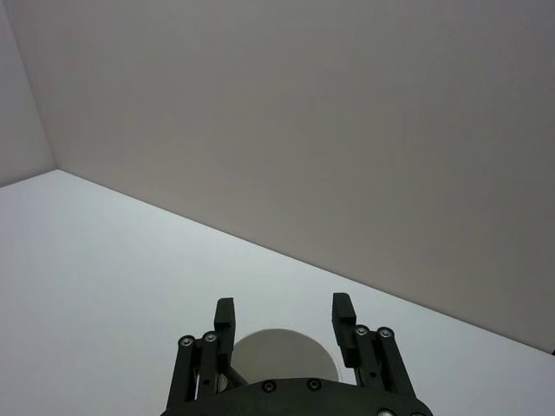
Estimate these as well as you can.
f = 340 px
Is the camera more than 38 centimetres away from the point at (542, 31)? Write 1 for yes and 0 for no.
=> 0
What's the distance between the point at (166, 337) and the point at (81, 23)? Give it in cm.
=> 47.6 centimetres.
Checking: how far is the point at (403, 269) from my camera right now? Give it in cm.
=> 43.6 centimetres.
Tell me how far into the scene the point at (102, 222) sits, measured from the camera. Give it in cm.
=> 58.3 centimetres.
